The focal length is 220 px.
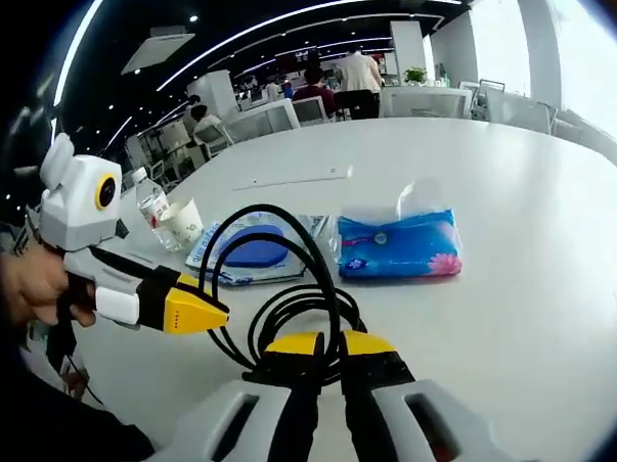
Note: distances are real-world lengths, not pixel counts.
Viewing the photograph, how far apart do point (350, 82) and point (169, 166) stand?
167.87 inches

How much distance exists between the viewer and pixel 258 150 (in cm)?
83.2

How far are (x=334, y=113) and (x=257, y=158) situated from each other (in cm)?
176.3

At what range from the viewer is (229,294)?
267mm

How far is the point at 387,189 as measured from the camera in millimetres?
368

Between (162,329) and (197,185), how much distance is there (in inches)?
28.06

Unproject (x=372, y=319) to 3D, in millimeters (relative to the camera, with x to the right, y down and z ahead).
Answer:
(62, 87, 195)

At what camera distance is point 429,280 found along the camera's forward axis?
8.17 inches

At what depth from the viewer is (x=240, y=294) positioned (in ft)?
0.860

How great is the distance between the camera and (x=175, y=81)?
3.988 m

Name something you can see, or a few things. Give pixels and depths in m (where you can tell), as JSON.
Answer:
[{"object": "blue-oval pack", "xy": [252, 249], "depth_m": 0.307}, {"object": "tissue pack", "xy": [399, 246], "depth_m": 0.218}, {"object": "coiled black cable", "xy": [289, 293]}, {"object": "paper cup", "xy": [185, 222], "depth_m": 0.328}, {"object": "water bottle", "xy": [151, 205]}]

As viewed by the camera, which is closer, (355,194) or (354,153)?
(355,194)

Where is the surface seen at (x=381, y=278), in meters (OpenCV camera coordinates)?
(0.081, 0.053, 0.229)

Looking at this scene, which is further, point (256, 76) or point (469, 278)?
point (256, 76)

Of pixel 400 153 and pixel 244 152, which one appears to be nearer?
pixel 400 153

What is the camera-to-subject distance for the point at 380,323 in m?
0.190

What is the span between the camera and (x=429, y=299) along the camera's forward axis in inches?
7.49

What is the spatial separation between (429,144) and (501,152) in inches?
9.24
